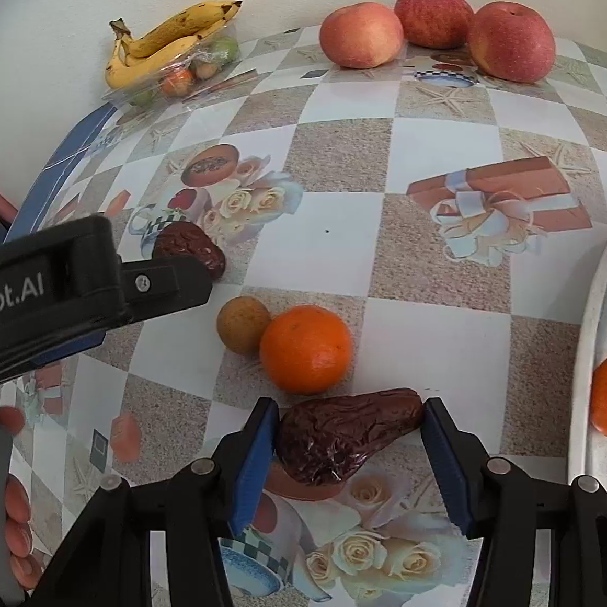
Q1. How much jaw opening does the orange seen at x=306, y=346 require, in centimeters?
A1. Around 3.5 centimeters across.

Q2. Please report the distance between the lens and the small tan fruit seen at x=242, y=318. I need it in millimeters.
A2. Looks like 131 millimeters.

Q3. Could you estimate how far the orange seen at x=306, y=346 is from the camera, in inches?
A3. 4.4 inches.

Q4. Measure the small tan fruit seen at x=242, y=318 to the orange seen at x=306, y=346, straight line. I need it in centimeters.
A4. It comes to 3.6 centimeters.

